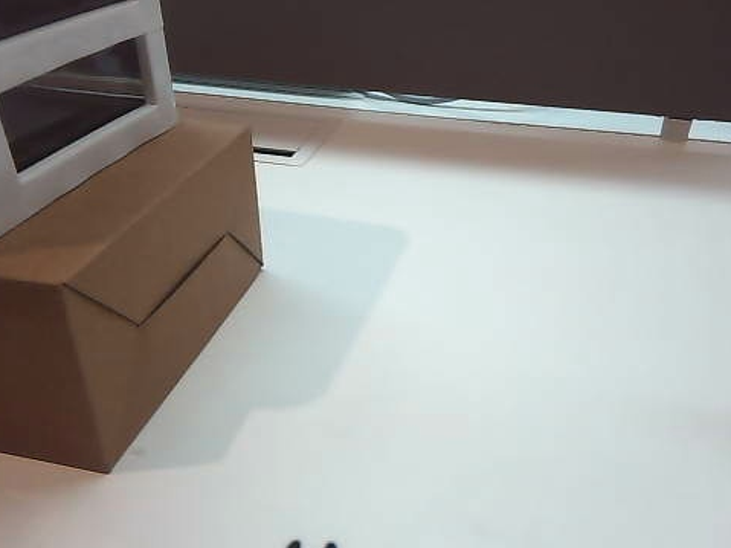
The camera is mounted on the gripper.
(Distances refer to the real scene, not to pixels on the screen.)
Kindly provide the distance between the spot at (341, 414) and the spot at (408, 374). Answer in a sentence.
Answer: That's roughly 4.4 centimetres.
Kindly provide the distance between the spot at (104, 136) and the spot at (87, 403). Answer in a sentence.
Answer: That's roughly 12.8 centimetres.
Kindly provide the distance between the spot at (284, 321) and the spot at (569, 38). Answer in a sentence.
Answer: That's roughly 38.2 centimetres.
